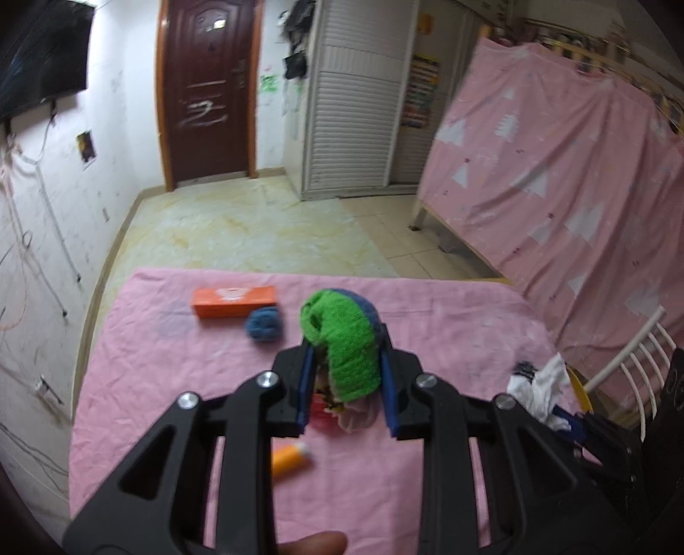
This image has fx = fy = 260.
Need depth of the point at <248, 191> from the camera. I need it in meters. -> Around 2.078 m
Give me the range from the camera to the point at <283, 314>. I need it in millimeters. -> Around 277 mm
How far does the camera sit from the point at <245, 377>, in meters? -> Around 0.215 m
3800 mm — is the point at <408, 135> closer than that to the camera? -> Yes
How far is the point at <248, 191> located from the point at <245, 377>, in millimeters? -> Around 2148 mm
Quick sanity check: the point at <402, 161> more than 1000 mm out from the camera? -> Yes
